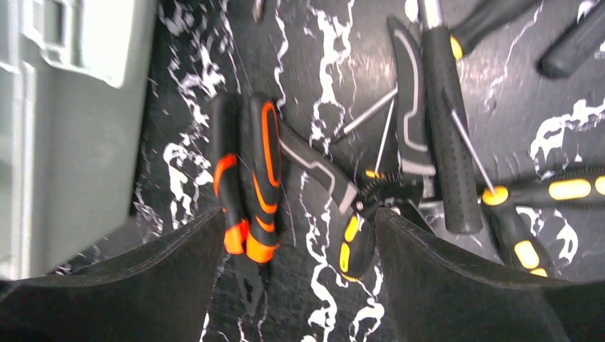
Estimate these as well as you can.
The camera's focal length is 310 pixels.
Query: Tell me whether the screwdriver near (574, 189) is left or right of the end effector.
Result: right
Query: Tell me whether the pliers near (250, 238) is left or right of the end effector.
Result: left
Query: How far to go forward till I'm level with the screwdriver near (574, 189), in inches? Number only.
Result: 1.1
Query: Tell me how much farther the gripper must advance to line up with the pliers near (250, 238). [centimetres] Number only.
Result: 3.9
